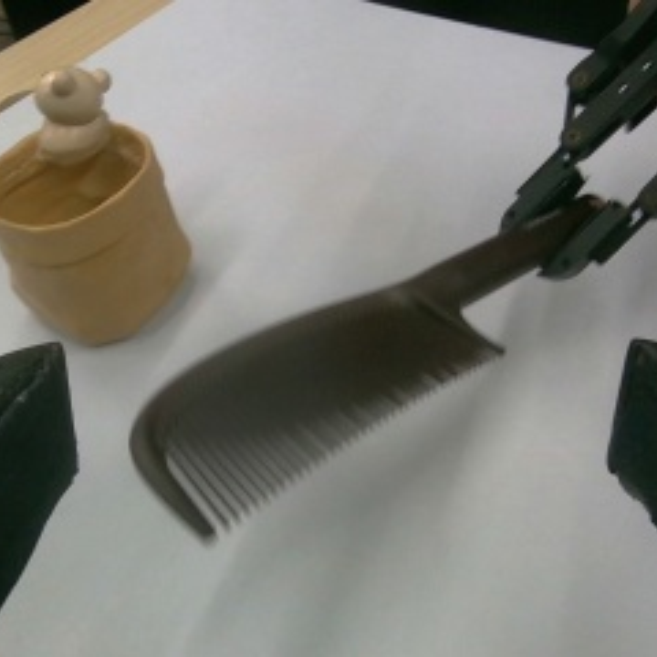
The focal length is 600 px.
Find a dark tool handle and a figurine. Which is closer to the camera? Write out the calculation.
Dark tool handle: pixel (502, 258), depth ≈ 21.6 cm
Figurine: pixel (69, 198), depth ≈ 28.1 cm
Compare the depths: 21.6 < 28.1
Closer to the camera: dark tool handle
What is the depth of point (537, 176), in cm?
24.0
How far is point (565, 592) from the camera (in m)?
0.216
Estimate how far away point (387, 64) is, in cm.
45.1
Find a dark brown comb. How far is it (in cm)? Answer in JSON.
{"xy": [258, 411], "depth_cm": 17.0}
